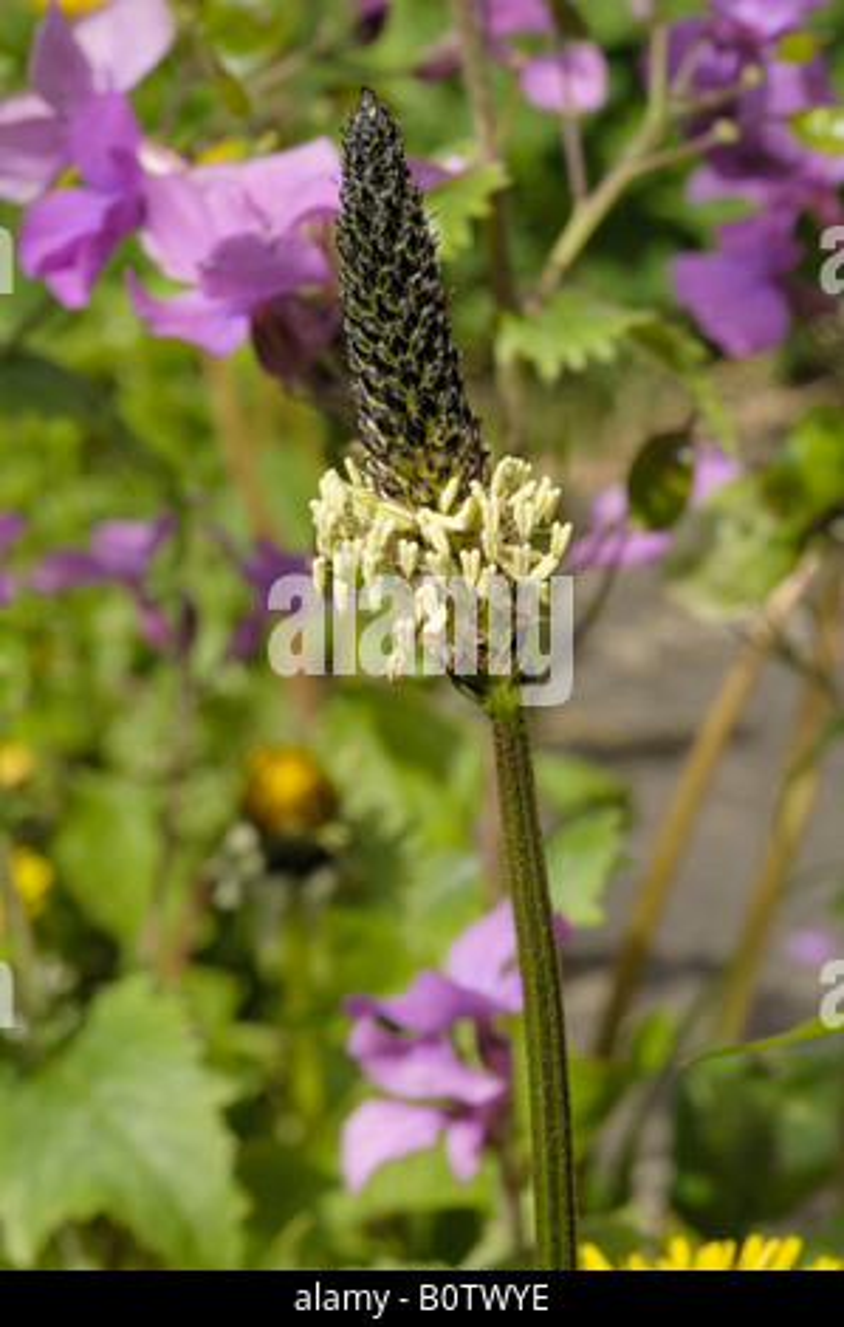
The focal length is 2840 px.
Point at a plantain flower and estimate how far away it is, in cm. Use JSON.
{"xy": [416, 430], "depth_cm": 18.2}
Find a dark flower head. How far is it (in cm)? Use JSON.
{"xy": [399, 323], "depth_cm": 18.1}
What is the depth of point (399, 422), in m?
0.183
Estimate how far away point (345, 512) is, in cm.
19.1
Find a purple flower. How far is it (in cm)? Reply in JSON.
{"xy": [436, 1060], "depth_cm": 26.3}
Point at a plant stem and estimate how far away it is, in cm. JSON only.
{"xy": [537, 986], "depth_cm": 18.1}
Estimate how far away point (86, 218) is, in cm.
24.9
